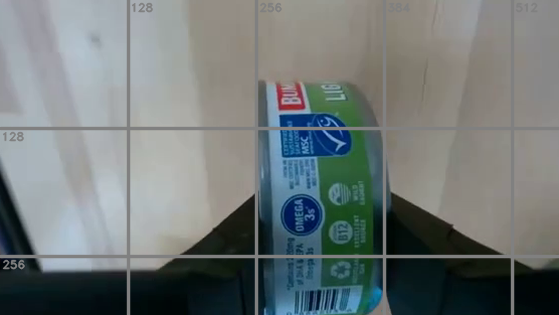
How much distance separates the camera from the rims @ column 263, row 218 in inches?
From the lens, the rims @ column 263, row 218 are about 3 inches away.

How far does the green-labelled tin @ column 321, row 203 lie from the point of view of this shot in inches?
From the viewpoint of this photo, the green-labelled tin @ column 321, row 203 is 3 inches away.

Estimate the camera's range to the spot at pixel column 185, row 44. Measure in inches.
The spot at pixel column 185, row 44 lies at roughly 7 inches from the camera.

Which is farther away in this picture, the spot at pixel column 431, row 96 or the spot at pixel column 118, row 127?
Of the two, the spot at pixel column 431, row 96 and the spot at pixel column 118, row 127, the farther is the spot at pixel column 118, row 127.

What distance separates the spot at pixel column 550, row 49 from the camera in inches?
From where the picture was taken, the spot at pixel column 550, row 49 is about 5 inches away.

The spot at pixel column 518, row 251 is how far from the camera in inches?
The estimated depth of the spot at pixel column 518, row 251 from the camera is 7 inches.

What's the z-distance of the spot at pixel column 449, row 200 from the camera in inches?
The distance between the camera and the spot at pixel column 449, row 200 comes out to 7 inches.

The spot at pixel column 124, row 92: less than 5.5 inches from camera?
nope

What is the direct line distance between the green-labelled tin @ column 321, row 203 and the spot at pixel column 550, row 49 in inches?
The distance from the green-labelled tin @ column 321, row 203 to the spot at pixel column 550, row 49 is 5 inches.

